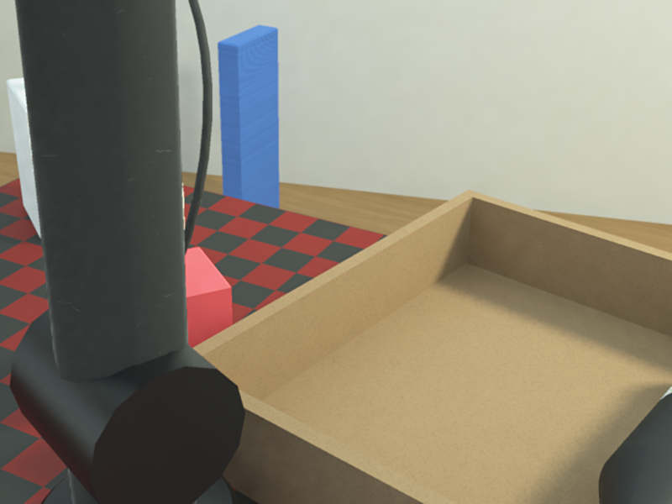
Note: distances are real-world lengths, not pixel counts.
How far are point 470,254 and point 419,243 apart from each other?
0.10 meters

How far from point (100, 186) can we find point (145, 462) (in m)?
0.16

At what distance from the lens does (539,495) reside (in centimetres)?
68.8

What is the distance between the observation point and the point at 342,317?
2.747ft

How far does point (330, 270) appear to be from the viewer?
2.690 feet

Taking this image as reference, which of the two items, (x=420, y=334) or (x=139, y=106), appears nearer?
(x=139, y=106)

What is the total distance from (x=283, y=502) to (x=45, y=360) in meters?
0.19

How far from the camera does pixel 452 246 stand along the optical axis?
95.5 cm

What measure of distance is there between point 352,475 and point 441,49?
2.53 metres

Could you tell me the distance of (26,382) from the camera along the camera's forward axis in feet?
1.87

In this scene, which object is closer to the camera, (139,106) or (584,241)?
(139,106)

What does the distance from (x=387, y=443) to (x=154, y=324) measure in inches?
10.57

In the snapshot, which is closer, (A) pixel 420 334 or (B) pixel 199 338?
(B) pixel 199 338

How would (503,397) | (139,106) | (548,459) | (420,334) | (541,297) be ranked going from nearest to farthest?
(139,106) → (548,459) → (503,397) → (420,334) → (541,297)

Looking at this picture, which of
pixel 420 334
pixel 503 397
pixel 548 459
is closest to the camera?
pixel 548 459

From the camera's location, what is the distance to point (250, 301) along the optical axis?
0.92 metres

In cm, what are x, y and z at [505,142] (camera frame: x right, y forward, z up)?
(52.6, 308.9, 34.1)

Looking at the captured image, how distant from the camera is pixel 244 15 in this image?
308.9 cm

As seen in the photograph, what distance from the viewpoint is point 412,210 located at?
3.15 metres

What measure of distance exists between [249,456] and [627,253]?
1.310 feet

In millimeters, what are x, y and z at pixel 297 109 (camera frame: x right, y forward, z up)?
(-123, 3192, 457)

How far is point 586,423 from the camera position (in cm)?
76.1

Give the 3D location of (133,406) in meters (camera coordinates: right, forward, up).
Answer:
(-0.105, 0.518, -0.080)
